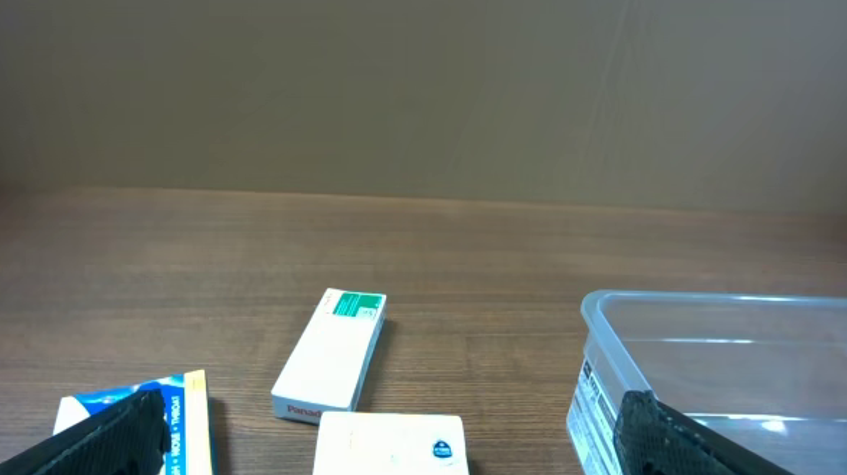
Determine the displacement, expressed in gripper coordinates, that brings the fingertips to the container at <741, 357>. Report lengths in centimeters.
22.4 cm to the right, 12.2 cm down and 16.6 cm forward
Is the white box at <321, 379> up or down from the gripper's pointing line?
Down
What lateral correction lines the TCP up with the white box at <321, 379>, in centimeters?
4.6 cm to the left
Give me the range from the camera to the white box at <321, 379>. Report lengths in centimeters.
Approx. 30.1 cm
